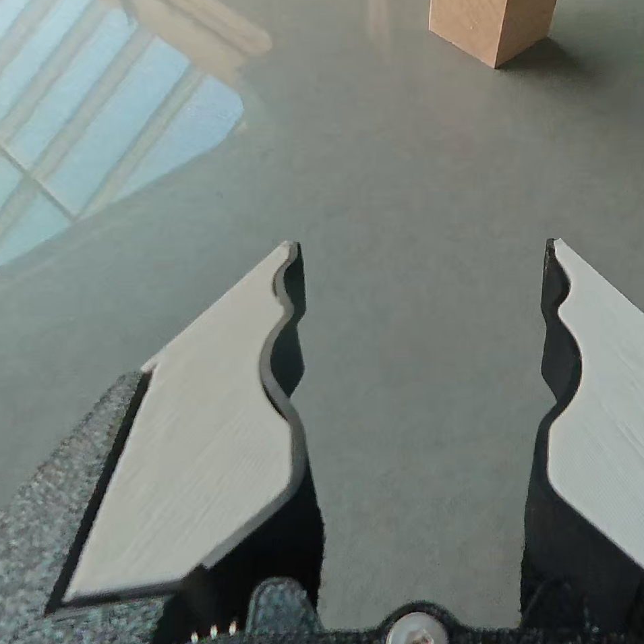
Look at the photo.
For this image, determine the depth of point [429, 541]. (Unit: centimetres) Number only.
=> 16.5
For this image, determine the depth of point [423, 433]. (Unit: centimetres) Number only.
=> 18.2
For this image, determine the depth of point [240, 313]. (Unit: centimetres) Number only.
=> 11.1
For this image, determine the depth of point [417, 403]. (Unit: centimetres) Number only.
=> 18.8
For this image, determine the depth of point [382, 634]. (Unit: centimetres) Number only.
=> 5.8
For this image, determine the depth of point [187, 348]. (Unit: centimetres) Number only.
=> 10.4
